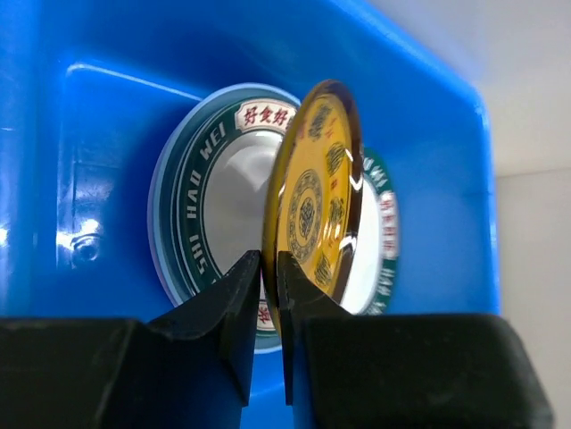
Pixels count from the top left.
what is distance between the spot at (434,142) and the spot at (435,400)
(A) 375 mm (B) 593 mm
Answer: (A) 375 mm
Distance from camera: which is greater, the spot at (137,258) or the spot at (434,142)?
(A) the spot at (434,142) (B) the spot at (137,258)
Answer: (A) the spot at (434,142)
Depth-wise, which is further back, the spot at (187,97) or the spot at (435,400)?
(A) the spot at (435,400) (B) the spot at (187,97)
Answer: (B) the spot at (187,97)
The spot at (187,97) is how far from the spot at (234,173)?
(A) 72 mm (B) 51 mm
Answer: (A) 72 mm
